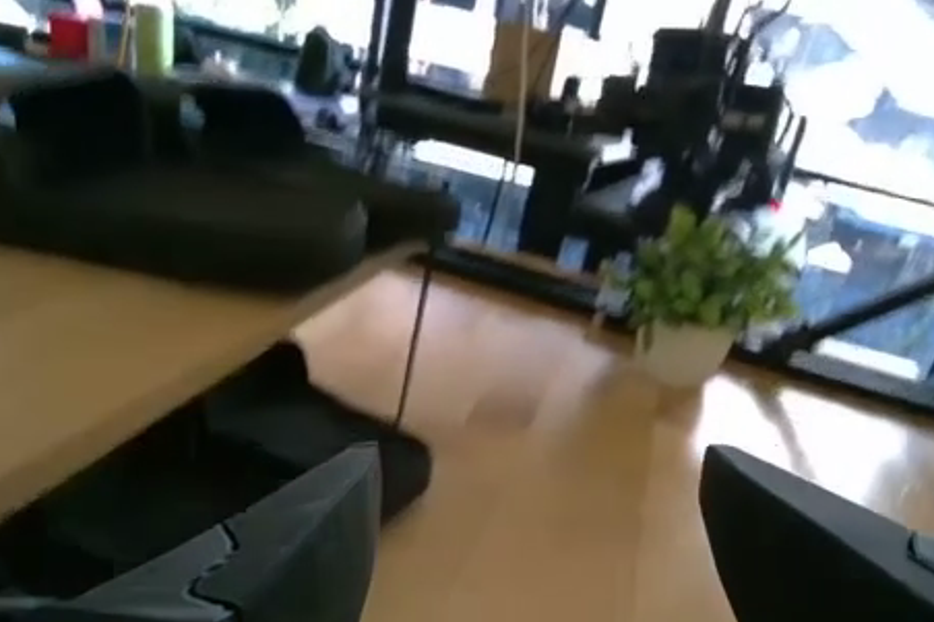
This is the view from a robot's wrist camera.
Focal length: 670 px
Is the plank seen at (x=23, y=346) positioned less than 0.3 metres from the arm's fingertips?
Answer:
Yes
